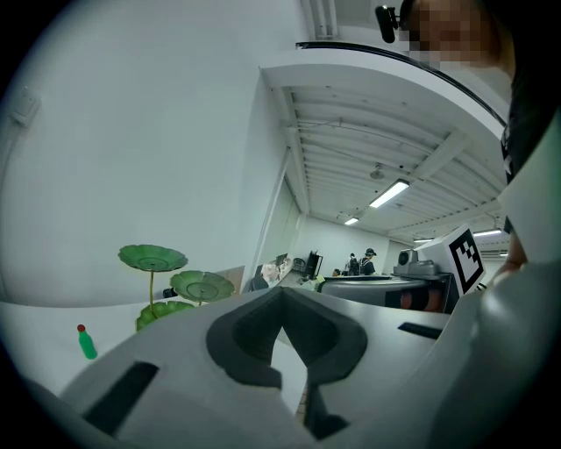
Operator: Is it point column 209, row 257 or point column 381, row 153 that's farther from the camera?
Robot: point column 381, row 153
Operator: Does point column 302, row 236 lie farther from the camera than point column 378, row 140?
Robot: yep
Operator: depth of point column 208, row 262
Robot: around 0.89m
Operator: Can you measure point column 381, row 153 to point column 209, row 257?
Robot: around 2.43m
